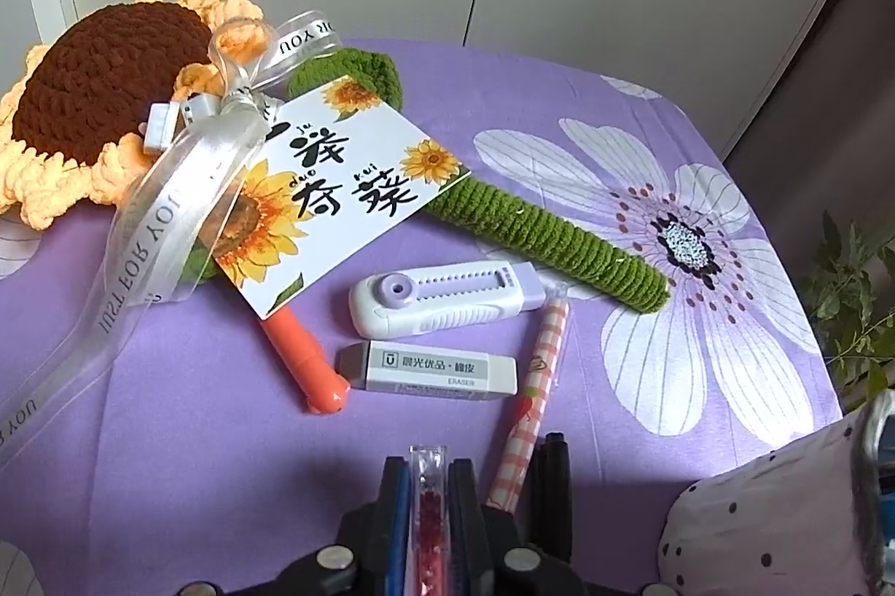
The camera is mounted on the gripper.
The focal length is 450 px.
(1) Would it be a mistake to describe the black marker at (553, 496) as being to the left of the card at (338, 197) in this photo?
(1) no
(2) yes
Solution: (2) yes
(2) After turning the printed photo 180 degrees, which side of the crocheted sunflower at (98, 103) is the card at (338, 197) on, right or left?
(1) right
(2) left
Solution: (2) left
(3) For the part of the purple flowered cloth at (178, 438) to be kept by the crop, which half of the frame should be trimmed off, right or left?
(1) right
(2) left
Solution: (1) right
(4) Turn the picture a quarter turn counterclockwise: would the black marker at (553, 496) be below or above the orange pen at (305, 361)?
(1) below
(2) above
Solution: (2) above
